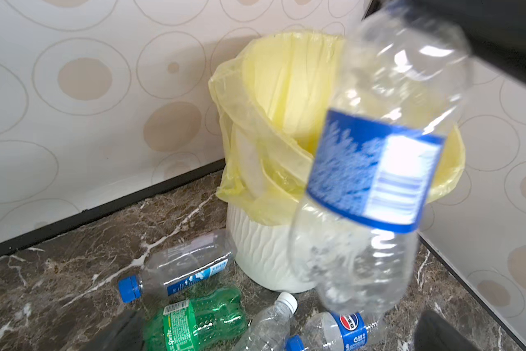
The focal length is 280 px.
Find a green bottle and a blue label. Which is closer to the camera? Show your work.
Green bottle: pixel (201, 321), depth ~ 34.6 cm
Blue label: pixel (376, 161), depth ~ 11.1 cm
Comparison: 11.1 < 34.6
Closer: blue label
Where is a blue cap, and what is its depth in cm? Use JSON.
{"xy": [128, 284], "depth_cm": 36.7}
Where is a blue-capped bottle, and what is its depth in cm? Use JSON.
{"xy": [182, 265], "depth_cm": 39.3}
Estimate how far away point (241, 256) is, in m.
0.428
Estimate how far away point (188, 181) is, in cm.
55.5
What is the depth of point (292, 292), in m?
0.454
